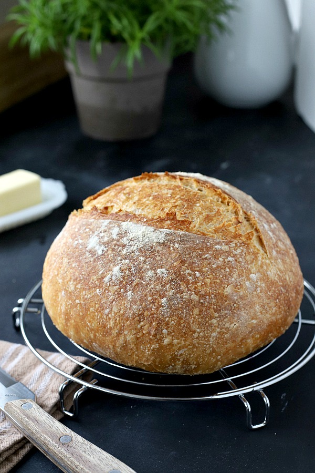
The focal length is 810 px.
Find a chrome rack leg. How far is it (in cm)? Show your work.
Location: (248, 404)
Opposite edges: (222, 369), (266, 424)
Span in the image = sqrt((266 - 222)**2 + (424 - 369)**2) = 70 px
Real span ~ 5.3 cm
Depth = focal length * real span / span in the image = 810 * 5.3 / 70 = 61.3 cm
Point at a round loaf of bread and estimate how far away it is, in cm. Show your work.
Location: (172, 275)
Opposite edges: (44, 271), (302, 279)
Span in the image = sqrt((302 - 44)**2 + (279 - 271)**2) = 258 px
Real span ~ 20.0 cm
Depth = focal length * real span / span in the image = 810 * 20.0 / 258 = 62.8 cm
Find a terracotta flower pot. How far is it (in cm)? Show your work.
Location: (117, 94)
Opposite edges: (65, 61), (159, 120)
Span in the image = sqrt((159 - 65)**2 + (120 - 61)**2) = 111 px
Real span ~ 14.5 cm
Depth = focal length * real span / span in the image = 810 * 14.5 / 111 = 105.8 cm
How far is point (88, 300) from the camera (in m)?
0.630
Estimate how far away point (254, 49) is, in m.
1.091
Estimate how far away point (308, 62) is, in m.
1.073
